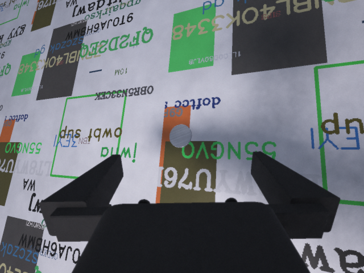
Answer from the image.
### Is point (80, 34) nearer the camera than the coin at (180, 136), or is it the reverse?
The coin at (180, 136) is in front.

### Is point (51, 146) nearer the camera than point (243, 17), or is it the reverse?
Point (243, 17) is in front.

### Is point (258, 141) nearer the camera than point (109, 127), or is it the reverse?
Point (258, 141) is in front.

### Is point (296, 86) nearer the camera than point (104, 147), or is it the reverse?
Point (296, 86) is in front.

### how far is it the coin at (180, 136) to point (51, 146)
About 194 millimetres, straight-line.

### Point (258, 141) and point (80, 34): distance?
It comes to 308 millimetres.

